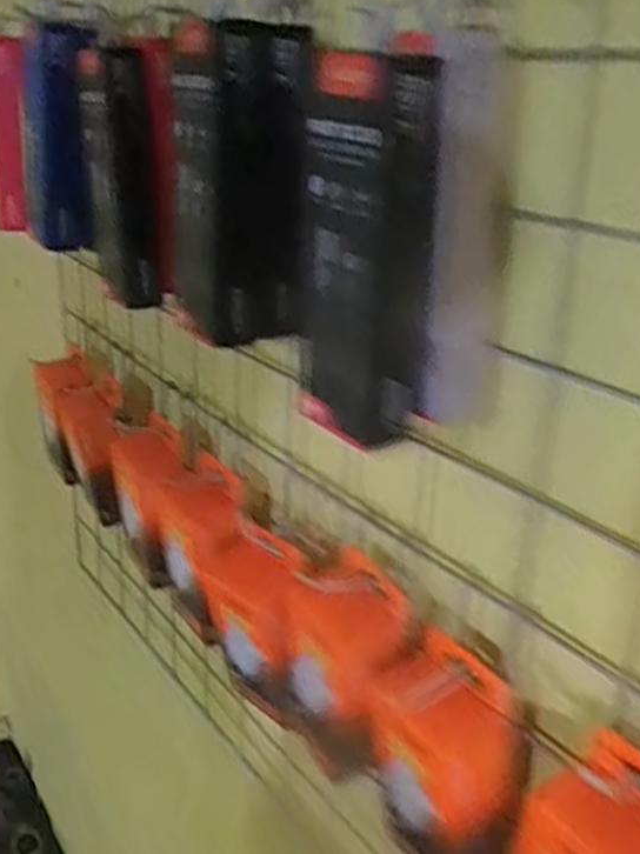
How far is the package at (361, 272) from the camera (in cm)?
33.0
